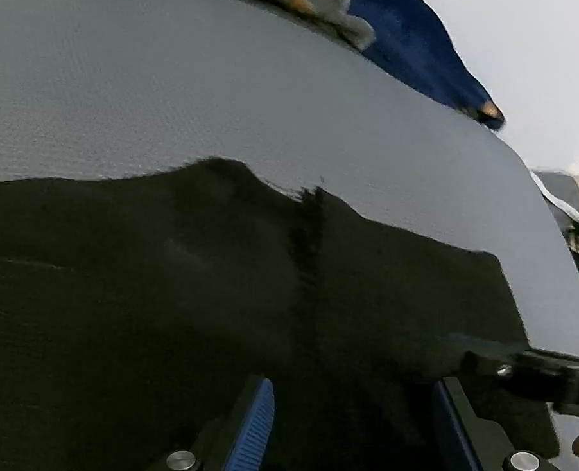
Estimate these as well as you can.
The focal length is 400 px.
Can you tell how far the spot at pixel [460, 217] is from the camera?
1: 41.5 centimetres
2: 193.6 centimetres
3: 418.2 centimetres
4: 89.6 centimetres
1
Find the depth of the spot at pixel [439, 121].
1: 105.3 centimetres
2: 55.1 centimetres
2
From the camera, how far is the spot at pixel [422, 230]?
1: 19.1 centimetres
2: 35.4 centimetres
2
The spot at pixel [419, 200] farther than the spot at pixel [129, 121] by?
1: 14.3 centimetres
2: 7.5 centimetres
1
How far apart are the spot at pixel [129, 121] and the spot at pixel [439, 121] in real space, point to point?
1: 25.1 centimetres
2: 46.2 centimetres
3: 156.9 centimetres
4: 85.1 centimetres
2
How much more distant than the spot at pixel [126, 174] is the spot at pixel [316, 36]?
1: 68.2 centimetres
2: 25.7 centimetres
3: 41.9 centimetres
4: 110.9 centimetres
2
